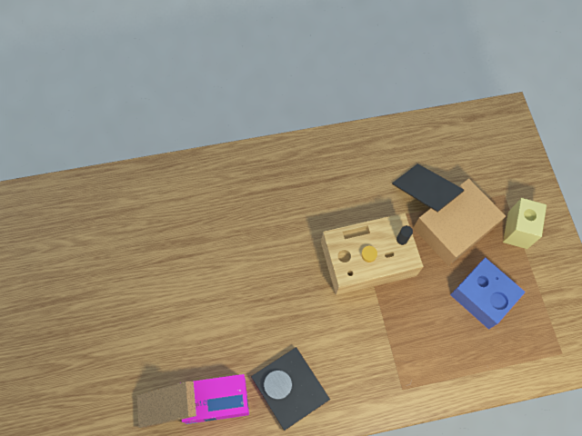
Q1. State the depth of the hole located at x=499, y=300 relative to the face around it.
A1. 1.0 cm

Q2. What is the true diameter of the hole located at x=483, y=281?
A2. 2.0 cm

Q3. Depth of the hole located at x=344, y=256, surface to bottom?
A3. 1.8 cm

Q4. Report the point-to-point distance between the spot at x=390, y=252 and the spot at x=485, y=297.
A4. 17.4 cm

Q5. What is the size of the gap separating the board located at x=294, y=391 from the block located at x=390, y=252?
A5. 11.6 cm

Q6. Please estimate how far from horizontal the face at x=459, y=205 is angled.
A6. 0°

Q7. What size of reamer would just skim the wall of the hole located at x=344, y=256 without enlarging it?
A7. 2.3 cm

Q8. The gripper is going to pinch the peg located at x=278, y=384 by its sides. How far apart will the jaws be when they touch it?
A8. 4.5 cm

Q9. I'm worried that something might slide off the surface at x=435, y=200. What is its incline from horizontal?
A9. 31°

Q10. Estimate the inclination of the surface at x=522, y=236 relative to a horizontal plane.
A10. 89°

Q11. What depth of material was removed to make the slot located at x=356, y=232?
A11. 1.3 cm

